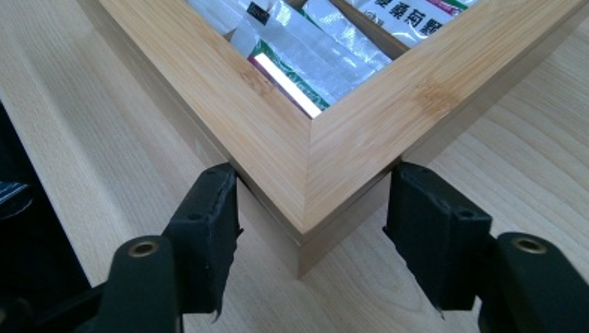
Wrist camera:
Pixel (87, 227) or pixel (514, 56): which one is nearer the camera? Pixel (514, 56)
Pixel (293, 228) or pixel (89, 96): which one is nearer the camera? Pixel (293, 228)
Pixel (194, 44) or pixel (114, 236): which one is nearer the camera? Pixel (194, 44)
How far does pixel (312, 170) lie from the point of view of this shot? 8.7 cm
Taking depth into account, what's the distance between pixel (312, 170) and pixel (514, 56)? 7.8 cm
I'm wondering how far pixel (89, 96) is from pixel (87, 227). 8.8 cm
